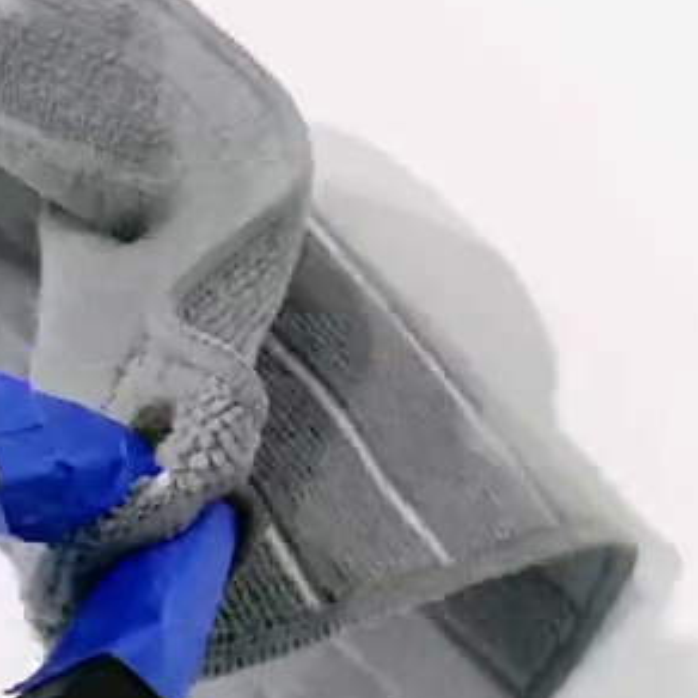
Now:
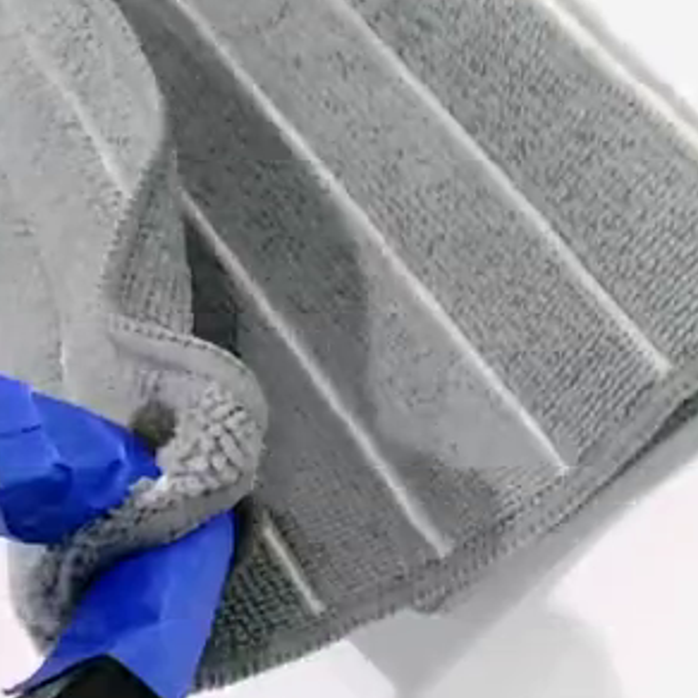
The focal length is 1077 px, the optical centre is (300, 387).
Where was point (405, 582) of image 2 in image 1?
moved
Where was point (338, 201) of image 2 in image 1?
hidden
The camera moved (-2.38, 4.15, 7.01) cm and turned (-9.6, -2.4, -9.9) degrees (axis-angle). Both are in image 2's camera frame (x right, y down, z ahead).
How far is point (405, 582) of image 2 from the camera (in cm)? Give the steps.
Same point in image 1: it moved, so can't triangulate
Depth by eye ~ 16.8 cm
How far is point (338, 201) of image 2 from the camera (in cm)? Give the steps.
Same point in image 1: hidden, so can't triangulate
Depth by eye ~ 17.9 cm
